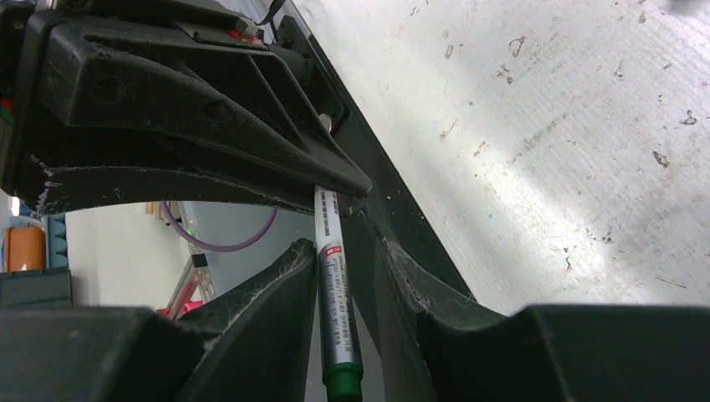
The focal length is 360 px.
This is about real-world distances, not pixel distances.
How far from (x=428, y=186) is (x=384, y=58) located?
142mm

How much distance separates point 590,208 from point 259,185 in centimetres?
20.8

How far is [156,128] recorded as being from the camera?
113mm

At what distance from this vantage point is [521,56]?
265 millimetres

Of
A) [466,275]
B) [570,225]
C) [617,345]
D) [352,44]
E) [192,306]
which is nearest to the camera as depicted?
[617,345]

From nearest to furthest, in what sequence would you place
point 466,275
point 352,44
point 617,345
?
1. point 617,345
2. point 466,275
3. point 352,44

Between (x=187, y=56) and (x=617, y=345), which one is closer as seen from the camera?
(x=617, y=345)

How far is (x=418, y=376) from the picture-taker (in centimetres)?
6.5

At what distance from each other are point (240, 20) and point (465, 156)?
20.5 centimetres

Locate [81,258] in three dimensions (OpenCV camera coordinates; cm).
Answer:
(-161.4, 34.6, 214.2)

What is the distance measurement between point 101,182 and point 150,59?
0.142ft

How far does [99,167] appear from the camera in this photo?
0.113 m

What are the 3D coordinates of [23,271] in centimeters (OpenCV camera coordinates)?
(-170.6, 37.1, 186.4)

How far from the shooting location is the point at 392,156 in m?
0.363

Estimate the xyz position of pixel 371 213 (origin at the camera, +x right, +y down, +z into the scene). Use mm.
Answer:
(20, 14, 386)

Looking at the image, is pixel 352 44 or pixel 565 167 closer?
pixel 565 167

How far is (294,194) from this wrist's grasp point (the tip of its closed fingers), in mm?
34

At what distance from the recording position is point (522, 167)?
0.872ft

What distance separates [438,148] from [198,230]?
638 millimetres

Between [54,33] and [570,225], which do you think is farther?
[570,225]

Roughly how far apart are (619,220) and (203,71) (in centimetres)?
24.3

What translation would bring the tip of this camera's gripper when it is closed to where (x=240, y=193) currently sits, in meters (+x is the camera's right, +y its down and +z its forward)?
(-0.045, -0.021, 0.006)

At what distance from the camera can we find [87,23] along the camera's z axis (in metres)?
0.099

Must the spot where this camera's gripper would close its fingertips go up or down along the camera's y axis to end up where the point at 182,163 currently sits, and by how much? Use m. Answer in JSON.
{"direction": "up", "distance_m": 0.032}

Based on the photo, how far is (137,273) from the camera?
2234mm

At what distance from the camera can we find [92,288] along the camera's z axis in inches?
81.88

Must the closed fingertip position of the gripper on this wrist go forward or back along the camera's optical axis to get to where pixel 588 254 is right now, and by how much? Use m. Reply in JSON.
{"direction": "forward", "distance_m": 0.084}
